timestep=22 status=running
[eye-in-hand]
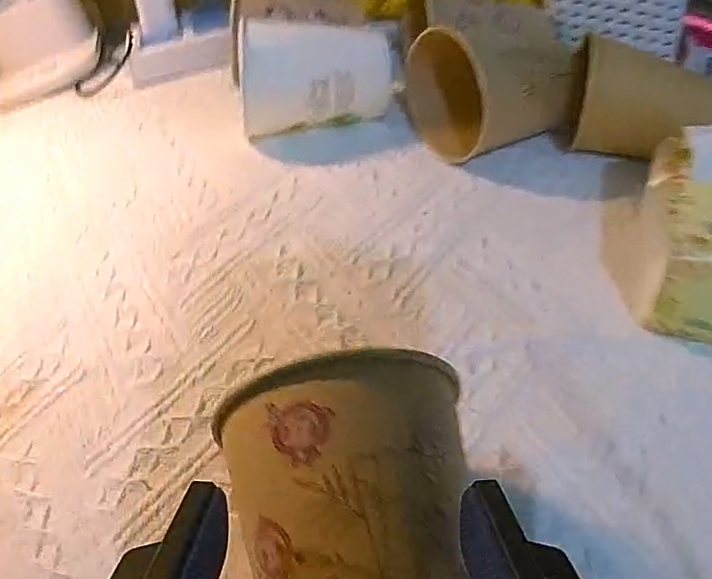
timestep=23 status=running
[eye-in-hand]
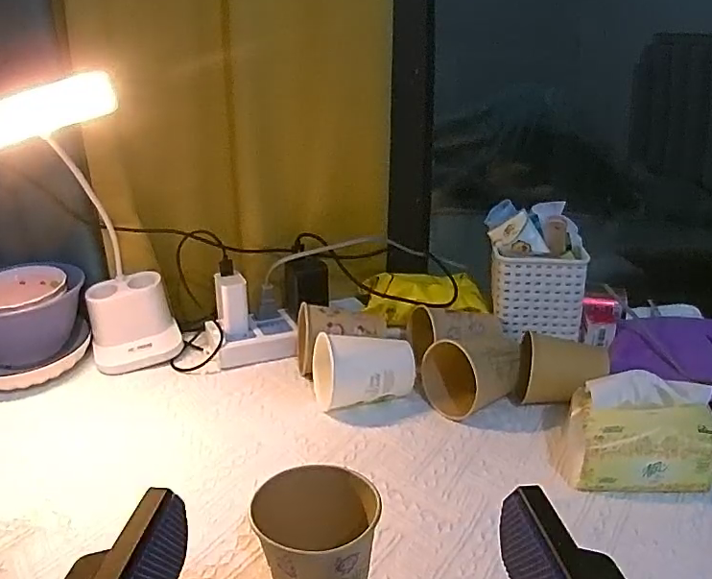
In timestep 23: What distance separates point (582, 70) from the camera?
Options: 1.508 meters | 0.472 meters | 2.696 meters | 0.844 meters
0.844 meters

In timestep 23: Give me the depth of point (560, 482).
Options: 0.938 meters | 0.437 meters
0.437 meters

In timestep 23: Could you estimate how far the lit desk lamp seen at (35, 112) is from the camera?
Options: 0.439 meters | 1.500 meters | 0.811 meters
0.439 meters

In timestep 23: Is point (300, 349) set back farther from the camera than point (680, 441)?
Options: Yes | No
Yes

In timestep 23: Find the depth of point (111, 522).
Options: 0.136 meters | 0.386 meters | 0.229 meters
0.386 meters

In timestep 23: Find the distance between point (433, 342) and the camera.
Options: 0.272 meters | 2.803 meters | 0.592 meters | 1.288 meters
0.592 meters

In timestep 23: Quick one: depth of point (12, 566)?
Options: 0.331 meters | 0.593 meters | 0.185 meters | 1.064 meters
0.331 meters

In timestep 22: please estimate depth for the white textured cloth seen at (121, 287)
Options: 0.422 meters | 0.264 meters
0.264 meters

